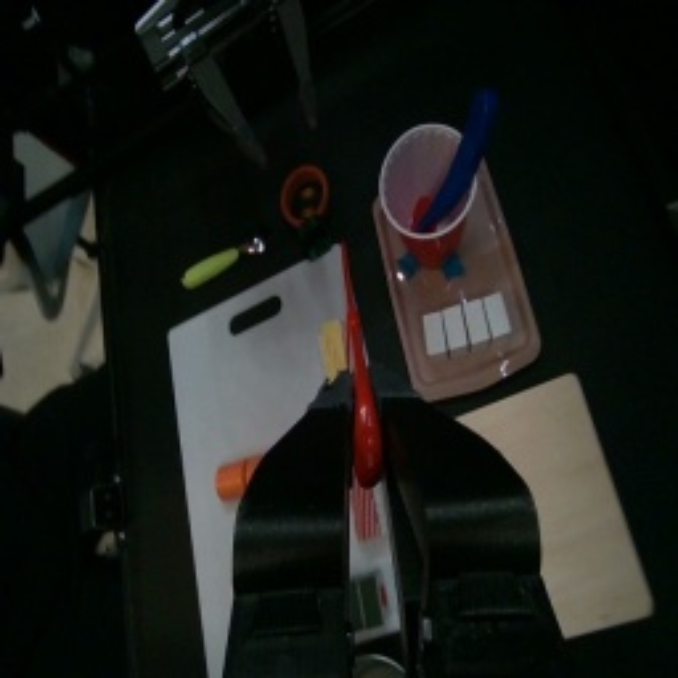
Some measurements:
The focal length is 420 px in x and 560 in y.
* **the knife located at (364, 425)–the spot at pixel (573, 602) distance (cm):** 37
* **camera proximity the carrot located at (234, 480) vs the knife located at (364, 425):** knife
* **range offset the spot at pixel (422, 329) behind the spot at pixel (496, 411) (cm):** 14
